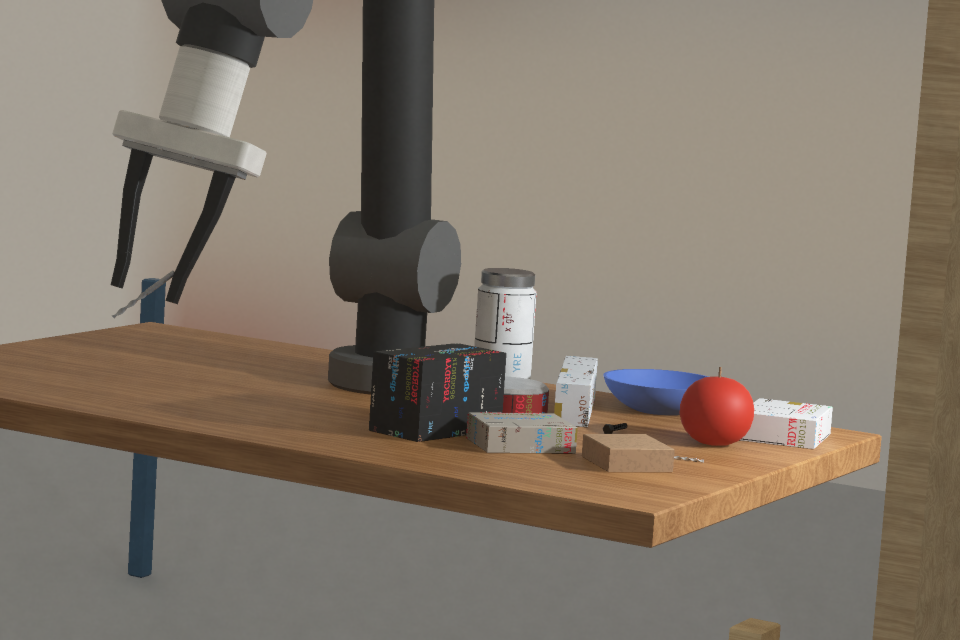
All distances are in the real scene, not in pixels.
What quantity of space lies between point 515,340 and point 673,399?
174 mm

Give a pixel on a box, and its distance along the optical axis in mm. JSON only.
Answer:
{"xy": [789, 424], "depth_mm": 2618}

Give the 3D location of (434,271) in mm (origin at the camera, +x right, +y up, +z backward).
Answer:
(-47, 50, -2767)

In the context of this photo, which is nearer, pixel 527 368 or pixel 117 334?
pixel 527 368

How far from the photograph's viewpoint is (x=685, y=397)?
8.493 ft

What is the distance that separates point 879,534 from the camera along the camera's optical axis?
22.153ft

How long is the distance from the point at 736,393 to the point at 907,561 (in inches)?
77.04

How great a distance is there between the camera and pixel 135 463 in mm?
5777

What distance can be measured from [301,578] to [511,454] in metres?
3.46

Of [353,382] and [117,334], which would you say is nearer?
[353,382]

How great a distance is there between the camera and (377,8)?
106.67 inches

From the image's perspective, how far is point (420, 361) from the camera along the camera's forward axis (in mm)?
2507

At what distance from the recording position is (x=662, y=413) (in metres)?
2.75

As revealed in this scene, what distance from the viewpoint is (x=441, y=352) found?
2567 mm

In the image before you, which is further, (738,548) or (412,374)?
(738,548)

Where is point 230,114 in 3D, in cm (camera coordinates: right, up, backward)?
(-22.3, 18.4, -238.3)

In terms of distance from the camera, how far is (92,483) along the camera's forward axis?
6.74 m

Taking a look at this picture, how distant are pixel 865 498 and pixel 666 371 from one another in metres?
4.47
